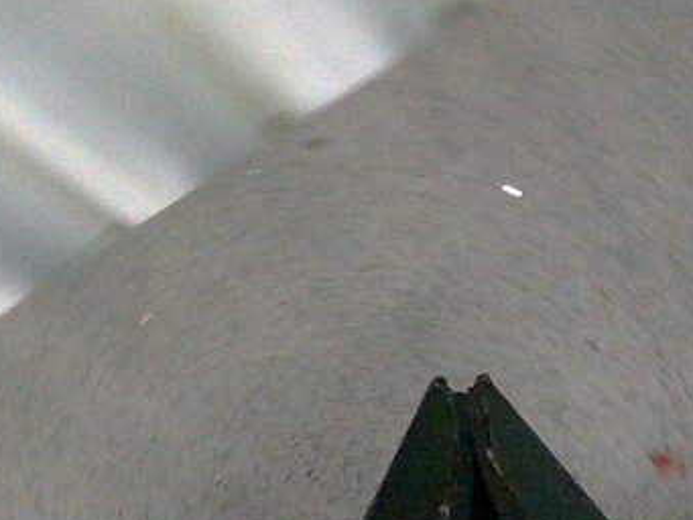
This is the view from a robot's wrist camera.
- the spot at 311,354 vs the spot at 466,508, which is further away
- The spot at 311,354.
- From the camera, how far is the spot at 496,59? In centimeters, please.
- 43.3 cm.
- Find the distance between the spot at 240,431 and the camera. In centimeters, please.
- 40.1 cm.
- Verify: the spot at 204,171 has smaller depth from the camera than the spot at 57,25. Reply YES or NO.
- NO.
